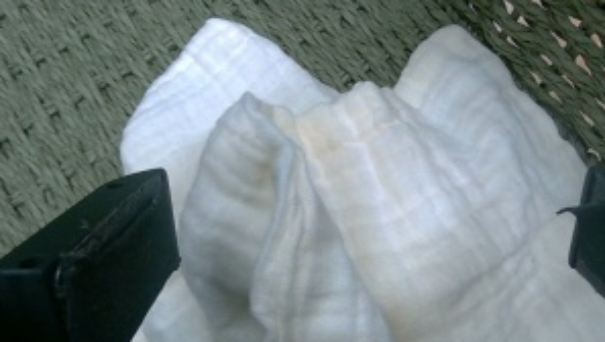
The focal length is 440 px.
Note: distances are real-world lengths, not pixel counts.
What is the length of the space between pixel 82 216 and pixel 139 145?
71 millimetres

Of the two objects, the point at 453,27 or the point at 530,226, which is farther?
the point at 453,27

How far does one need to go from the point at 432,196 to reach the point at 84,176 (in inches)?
4.93

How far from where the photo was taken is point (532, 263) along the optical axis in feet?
0.394

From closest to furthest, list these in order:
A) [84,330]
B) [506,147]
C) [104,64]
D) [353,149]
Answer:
[84,330] → [353,149] → [506,147] → [104,64]

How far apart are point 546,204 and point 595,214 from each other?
5.0 centimetres

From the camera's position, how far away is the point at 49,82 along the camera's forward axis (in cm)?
18.2

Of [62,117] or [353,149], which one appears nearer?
[353,149]

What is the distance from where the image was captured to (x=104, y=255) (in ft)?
0.232

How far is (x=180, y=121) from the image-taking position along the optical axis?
143 millimetres

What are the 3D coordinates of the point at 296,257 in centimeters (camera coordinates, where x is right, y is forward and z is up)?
(-0.1, 8.4, -1.7)

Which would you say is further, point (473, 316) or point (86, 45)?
point (86, 45)

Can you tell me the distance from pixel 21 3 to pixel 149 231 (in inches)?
6.33

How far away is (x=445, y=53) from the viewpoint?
153 millimetres

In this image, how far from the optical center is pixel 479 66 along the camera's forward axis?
0.150 m

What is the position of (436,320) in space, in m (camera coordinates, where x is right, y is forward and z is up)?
(0.035, 0.111, -0.039)

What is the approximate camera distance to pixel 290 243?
8.4 cm

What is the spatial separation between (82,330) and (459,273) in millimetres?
87

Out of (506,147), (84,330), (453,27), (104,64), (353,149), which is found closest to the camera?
(84,330)

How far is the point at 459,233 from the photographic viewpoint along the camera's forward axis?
4.52 inches

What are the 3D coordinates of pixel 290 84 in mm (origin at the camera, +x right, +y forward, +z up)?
(-3, 141, 27)

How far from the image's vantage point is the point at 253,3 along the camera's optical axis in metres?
0.186

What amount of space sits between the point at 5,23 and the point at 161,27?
65mm
